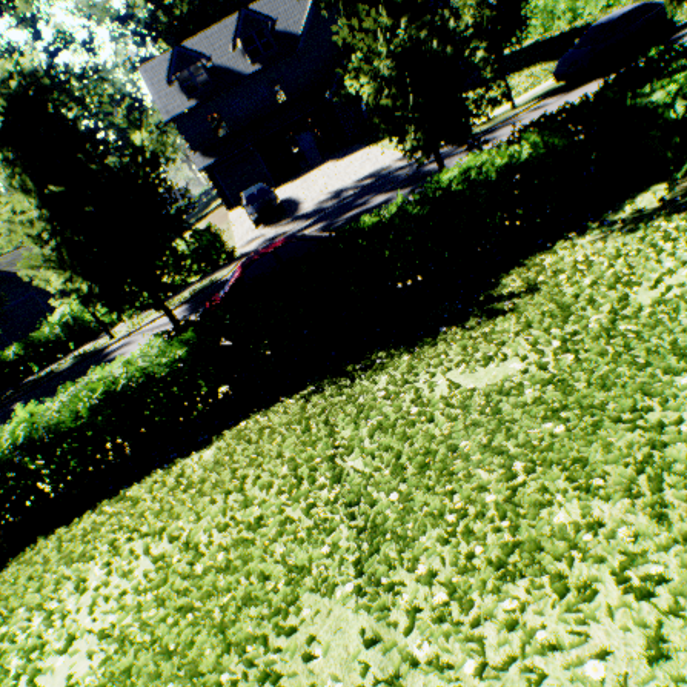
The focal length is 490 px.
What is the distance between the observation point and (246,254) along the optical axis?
79.8ft

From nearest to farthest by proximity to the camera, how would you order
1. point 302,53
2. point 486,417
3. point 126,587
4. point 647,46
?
point 486,417
point 126,587
point 647,46
point 302,53

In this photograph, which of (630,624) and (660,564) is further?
(660,564)

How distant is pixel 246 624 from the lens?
12.2ft

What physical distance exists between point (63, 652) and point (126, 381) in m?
4.58

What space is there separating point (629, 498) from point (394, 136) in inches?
397

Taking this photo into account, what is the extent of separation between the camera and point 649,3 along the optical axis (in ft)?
65.7

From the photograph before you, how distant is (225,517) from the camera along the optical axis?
5564 mm

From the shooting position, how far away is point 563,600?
102 inches

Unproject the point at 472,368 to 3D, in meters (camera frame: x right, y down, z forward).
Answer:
(1.50, 0.30, 5.62)

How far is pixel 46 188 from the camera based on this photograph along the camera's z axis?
937cm

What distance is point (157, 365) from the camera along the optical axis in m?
8.62

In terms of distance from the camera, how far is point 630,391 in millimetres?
4002

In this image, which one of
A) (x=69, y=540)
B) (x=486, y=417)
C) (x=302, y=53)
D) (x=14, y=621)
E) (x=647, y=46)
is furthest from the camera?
(x=302, y=53)

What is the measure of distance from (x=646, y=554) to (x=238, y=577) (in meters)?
3.36

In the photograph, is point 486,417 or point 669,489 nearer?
point 669,489

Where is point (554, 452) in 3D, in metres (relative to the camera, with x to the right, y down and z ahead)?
(1.66, 0.87, 3.76)

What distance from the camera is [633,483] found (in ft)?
10.2

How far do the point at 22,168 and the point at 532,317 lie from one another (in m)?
9.31

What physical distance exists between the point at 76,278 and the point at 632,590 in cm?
1085

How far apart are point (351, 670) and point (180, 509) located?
4.21 m

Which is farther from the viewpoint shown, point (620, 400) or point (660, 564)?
point (620, 400)

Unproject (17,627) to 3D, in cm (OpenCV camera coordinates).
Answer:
(-390, 343, 583)
